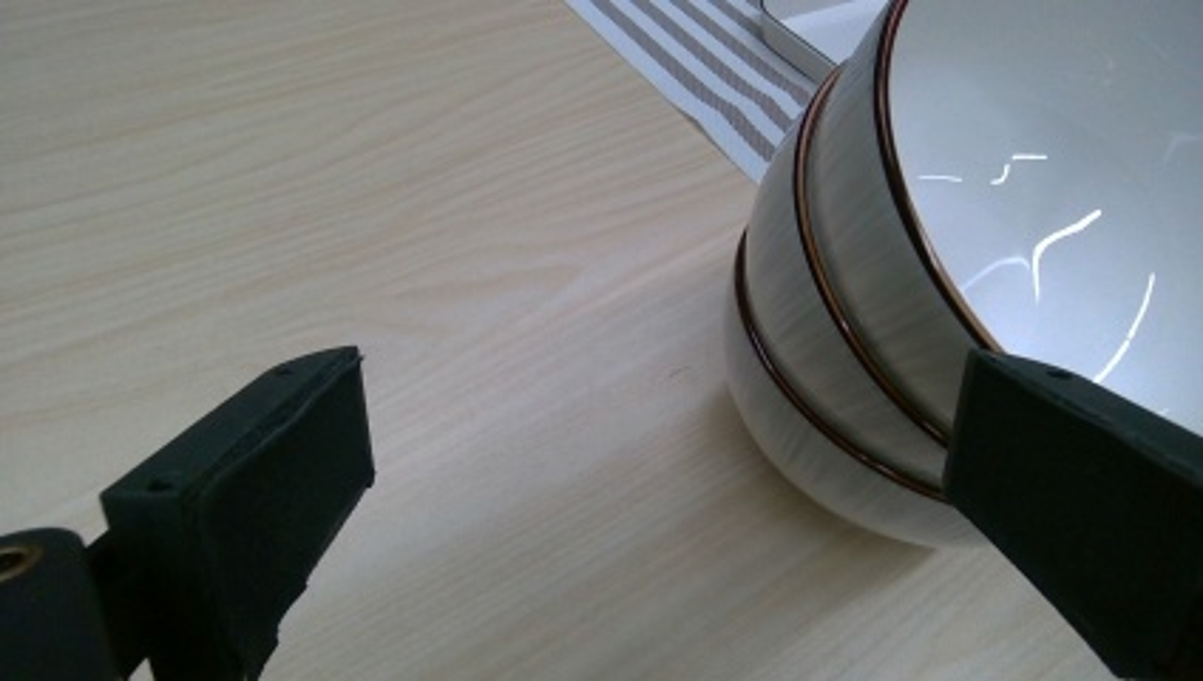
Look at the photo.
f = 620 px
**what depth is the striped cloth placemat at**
34.0 cm

